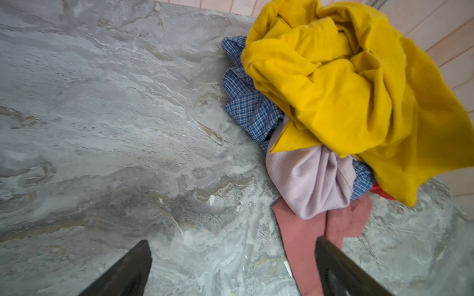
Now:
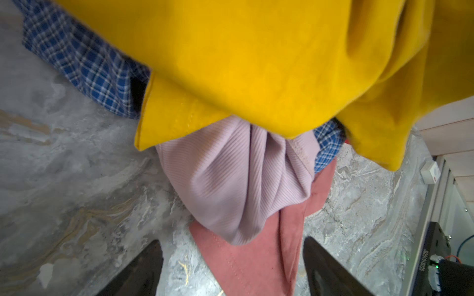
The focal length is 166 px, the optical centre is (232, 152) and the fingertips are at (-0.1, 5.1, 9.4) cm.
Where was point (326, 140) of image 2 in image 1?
[361, 174]
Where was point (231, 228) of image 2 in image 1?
[302, 205]
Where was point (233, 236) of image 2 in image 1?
[303, 209]
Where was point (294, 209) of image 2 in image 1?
[336, 223]
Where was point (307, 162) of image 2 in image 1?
[348, 180]
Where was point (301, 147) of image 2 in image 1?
[345, 171]
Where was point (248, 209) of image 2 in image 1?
[313, 196]
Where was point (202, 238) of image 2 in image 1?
[278, 214]
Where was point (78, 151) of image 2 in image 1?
[230, 151]
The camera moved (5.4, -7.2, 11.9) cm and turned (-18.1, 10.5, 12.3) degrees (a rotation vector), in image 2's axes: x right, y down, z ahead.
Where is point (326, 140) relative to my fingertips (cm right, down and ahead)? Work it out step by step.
Match in image 1: (361, 174)
Lens distortion: small
With the camera's turn undone = (361, 174) rotated by (18.1, -10.5, -12.3) degrees = (317, 99)
Shift in y = 99 − 140 = -41 px
Pixels from centre = 99 − 152 = -53 px
Depth = (focal length × move down − pixels from centre × move ahead) ÷ shift = (166 × (-7.2) − (-53) × 11.9) ÷ (-41) = (-1195.2 − (-630.7)) ÷ (-41) = -564.5 ÷ (-41) = 13.8 cm
Right of the camera = (x − centre x) × depth ÷ focal length = (326 − 232) × 13.8 ÷ 166 = 7.8 cm
Down from the camera = (y − centre y) × depth ÷ focal length = (140 − 152) × 13.8 ÷ 166 = -1.0 cm
Offset = (right, down, depth) − fingertips = (7.8, -1.0, 13.8) − (-0.1, 5.1, 9.4) = (7.9, -6.1, 4.4) cm
Would closing now pinch that exact spot? no
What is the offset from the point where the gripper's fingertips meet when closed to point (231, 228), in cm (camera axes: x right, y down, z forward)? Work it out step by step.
Match in image 1: (302, 205)
Lens distortion: small
With the camera's turn undone = (302, 205) rotated by (18.1, -10.5, -12.3) degrees = (270, 138)
Shift in y = 138 − 228 = -90 px
Pixels from centre = 138 − 152 = -14 px
Depth = (focal length × move down − pixels from centre × move ahead) ÷ shift = (166 × (-7.2) − (-14) × 11.9) ÷ (-90) = (-1195.2 − (-166.6)) ÷ (-90) = -1028.6 ÷ (-90) = 11.4 cm
Right of the camera ≈ -0.1 cm
Down from the camera ≈ 4.9 cm
Offset = (right, down, depth) − fingertips = (-0.1, 4.9, 11.4) − (-0.1, 5.1, 9.4) = (0.0, -0.2, 2.0) cm
Would closing now pinch that exact spot? no
